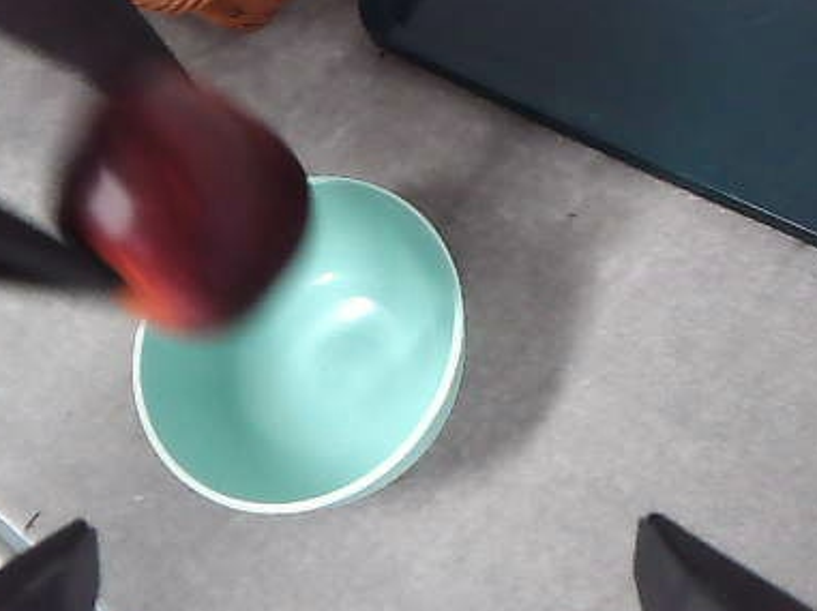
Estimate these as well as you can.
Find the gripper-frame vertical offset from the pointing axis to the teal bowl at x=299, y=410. 0.095 m down
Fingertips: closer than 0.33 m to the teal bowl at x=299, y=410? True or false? true
